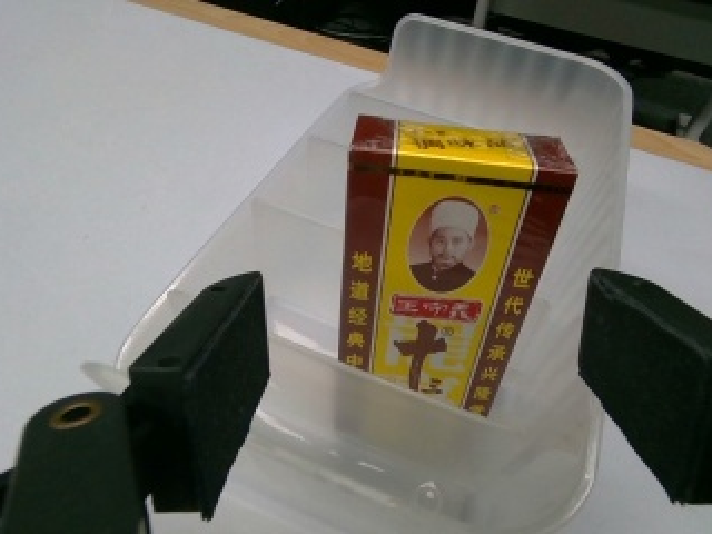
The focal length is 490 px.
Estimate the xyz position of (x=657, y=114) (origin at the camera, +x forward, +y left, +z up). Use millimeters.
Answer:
(1693, -1101, 557)

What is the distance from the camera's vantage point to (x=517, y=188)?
0.126m

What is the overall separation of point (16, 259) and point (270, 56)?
24.8cm

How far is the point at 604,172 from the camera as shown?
200 mm

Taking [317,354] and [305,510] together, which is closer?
[317,354]

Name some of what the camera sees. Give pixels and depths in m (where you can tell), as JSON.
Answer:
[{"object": "yellow-and-red box", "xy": [448, 268], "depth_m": 0.143}, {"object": "clear plastic tray", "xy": [568, 143]}]

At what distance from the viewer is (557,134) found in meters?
0.264

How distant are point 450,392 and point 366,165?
0.308 ft

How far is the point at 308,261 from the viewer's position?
219 millimetres

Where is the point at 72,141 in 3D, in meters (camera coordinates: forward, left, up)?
(0.319, 0.181, 0.081)

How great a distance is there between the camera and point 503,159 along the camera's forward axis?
124mm

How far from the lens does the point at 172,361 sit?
68 mm

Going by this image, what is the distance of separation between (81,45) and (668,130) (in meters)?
1.838

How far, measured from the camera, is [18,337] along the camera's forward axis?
0.228m

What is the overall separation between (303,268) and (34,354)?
4.96 inches

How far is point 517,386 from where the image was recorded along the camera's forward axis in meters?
0.210

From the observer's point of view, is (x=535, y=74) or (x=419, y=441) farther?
(x=535, y=74)

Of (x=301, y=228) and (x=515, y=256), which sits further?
(x=301, y=228)
